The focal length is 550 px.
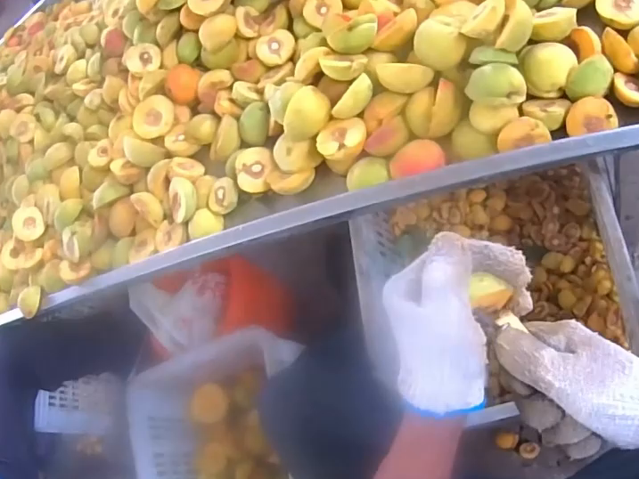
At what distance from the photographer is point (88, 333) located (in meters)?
1.319

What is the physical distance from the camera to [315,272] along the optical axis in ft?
3.523

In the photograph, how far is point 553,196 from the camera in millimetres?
769

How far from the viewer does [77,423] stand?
1.263m

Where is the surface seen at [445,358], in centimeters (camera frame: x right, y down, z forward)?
(7.8, 7.5, 33.3)

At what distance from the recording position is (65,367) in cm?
123.0

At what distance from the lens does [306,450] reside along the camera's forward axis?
53.2 centimetres

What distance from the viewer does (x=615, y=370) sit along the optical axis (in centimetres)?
30.5

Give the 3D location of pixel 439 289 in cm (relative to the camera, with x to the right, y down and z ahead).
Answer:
(7.3, 3.1, 33.1)

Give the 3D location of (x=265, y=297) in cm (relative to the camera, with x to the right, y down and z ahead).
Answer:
(-9.6, 10.1, 96.2)

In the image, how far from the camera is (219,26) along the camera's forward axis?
2.487ft

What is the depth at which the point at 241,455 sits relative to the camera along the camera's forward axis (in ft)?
3.032
